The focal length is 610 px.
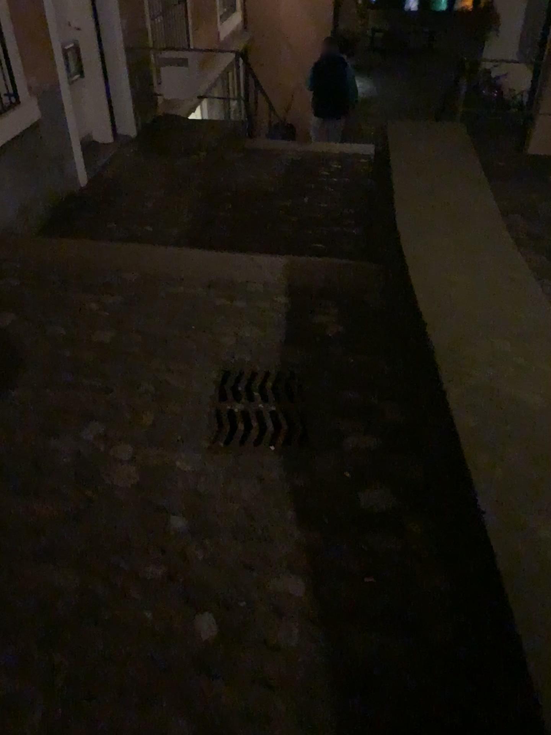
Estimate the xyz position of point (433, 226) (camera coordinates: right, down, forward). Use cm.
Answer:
(72, -60, 275)

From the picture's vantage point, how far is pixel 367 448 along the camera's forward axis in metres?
2.17

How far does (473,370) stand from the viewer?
1967 millimetres

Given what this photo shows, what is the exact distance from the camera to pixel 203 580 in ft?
5.71

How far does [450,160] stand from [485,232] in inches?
33.2

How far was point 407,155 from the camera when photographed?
3.52 metres

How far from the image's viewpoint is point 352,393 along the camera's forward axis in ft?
7.96

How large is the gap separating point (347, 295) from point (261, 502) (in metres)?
1.34

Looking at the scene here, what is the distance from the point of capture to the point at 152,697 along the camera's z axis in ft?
4.85

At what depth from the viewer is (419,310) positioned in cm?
232

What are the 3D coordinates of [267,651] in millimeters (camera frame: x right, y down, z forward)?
(-19, 743, 1554)

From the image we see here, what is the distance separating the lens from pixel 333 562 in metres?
1.78

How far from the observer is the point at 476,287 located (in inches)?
93.0

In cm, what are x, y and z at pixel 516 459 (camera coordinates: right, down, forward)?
(65, 27, 164)
